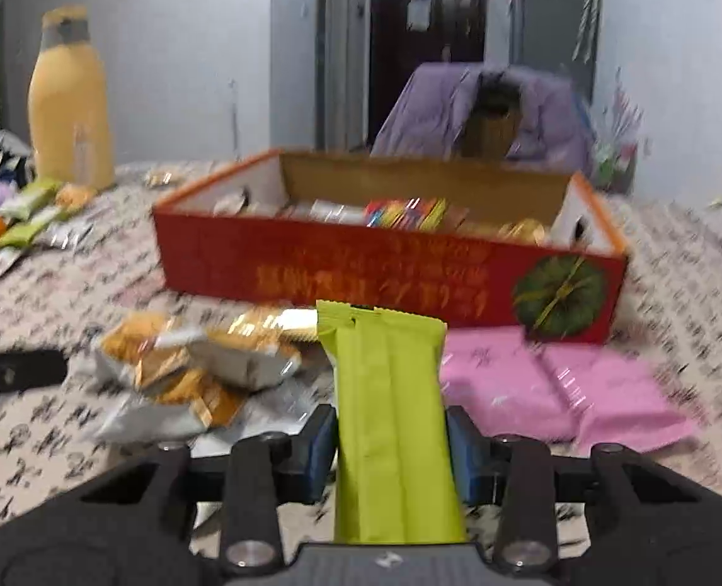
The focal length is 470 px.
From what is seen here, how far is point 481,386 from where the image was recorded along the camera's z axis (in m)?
0.223

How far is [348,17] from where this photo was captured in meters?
3.830

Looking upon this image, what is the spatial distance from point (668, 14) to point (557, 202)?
1.603m

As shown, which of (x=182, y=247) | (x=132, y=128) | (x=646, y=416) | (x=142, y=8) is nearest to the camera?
(x=646, y=416)

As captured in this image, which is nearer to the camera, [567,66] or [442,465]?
[442,465]

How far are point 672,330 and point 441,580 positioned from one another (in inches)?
13.37

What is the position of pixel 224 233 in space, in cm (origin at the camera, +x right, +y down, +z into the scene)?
(-9.3, -4.1, 31.1)

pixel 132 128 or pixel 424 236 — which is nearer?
pixel 424 236

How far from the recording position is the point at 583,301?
0.266 meters

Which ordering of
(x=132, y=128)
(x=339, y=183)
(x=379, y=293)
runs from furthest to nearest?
(x=132, y=128)
(x=339, y=183)
(x=379, y=293)

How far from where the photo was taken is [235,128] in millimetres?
2843

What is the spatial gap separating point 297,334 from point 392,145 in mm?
1091

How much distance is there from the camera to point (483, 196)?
0.476 m

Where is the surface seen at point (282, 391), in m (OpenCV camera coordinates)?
(-0.039, 0.049, 0.226)

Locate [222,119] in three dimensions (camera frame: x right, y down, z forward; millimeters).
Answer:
(-913, -1134, 2834)

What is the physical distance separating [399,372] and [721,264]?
0.492 meters

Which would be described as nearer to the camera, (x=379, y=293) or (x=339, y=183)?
(x=379, y=293)

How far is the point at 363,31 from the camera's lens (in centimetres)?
427.8

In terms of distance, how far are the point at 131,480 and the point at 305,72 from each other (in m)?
3.573

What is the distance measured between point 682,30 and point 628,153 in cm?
69.8

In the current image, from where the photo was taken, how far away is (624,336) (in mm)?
298

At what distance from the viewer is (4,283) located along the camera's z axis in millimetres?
379

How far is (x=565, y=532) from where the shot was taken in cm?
16.2
